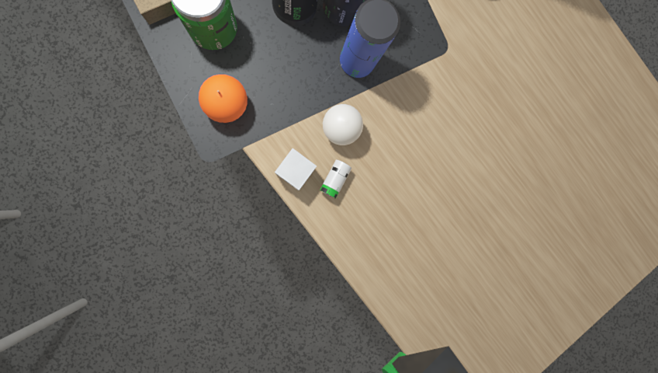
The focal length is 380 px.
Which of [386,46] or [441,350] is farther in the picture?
[386,46]

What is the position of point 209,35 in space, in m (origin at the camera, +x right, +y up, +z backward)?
(-0.154, 0.194, -0.486)

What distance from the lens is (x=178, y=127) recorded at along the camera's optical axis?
137.0 centimetres

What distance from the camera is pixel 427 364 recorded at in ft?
0.689

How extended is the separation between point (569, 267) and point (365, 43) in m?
0.471

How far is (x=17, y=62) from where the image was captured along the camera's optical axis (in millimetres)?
1315

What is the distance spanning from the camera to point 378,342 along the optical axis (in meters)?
1.432

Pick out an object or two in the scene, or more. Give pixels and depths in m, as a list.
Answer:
- can (369, 36): 0.428 m
- block (295, 169): 0.508 m
- battery (335, 179): 0.529 m
- ball (342, 124): 0.501 m

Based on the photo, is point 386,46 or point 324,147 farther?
point 324,147

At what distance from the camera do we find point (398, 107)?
568 millimetres

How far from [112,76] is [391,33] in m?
1.267

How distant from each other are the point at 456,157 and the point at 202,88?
378 mm

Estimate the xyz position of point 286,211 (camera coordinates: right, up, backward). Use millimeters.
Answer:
(-157, -94, -1406)

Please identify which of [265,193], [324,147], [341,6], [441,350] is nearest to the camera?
[441,350]

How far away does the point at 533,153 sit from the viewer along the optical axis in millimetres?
590

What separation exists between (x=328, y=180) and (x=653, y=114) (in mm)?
547

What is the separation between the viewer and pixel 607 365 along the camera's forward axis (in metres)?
1.534

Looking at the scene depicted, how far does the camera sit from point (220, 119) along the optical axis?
50.0 centimetres
